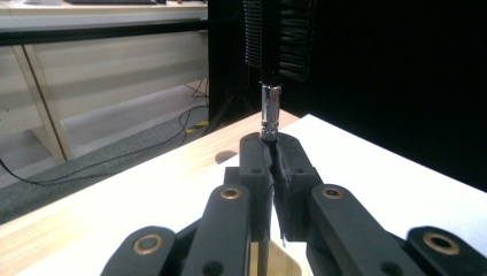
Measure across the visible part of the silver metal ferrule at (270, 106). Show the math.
Real size ≈ 2.2 cm
Opposite edges: (270, 140), (271, 86)
Apparent size = sqrt((271 - 270)^2 + (140 - 86)^2) = 54 px
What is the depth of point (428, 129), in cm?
94.1
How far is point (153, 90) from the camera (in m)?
1.507
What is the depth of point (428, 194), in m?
0.398
